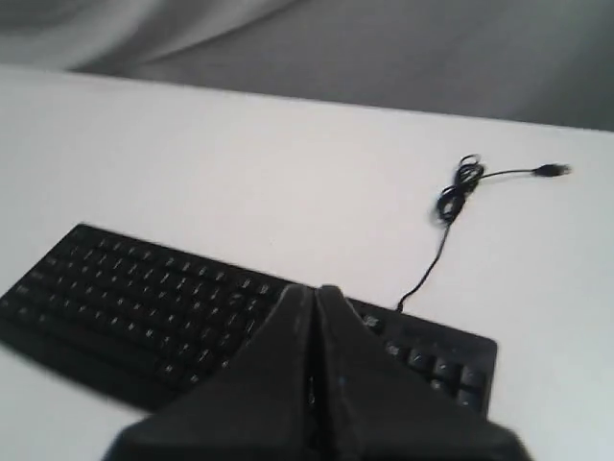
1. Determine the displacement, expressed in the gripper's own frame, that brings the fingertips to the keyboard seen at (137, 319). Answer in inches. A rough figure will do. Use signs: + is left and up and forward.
[6, -6, 10]
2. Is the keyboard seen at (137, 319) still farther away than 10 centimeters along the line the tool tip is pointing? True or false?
true
